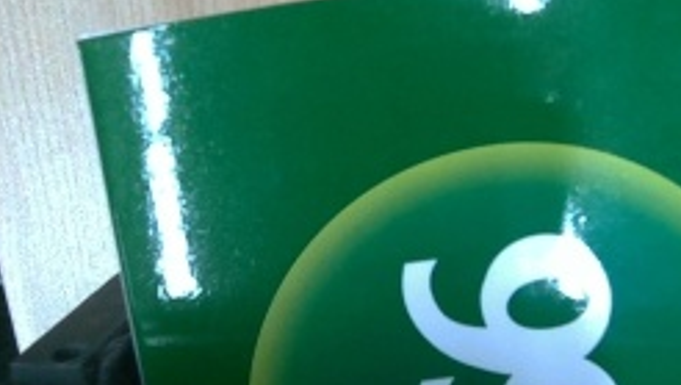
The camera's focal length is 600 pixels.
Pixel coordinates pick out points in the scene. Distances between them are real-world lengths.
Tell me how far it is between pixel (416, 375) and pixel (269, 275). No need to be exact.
2 centimetres
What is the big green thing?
a glossy, printed, box-like item
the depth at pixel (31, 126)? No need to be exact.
14 centimetres
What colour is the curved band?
yellow-green
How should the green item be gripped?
gently, by its edges
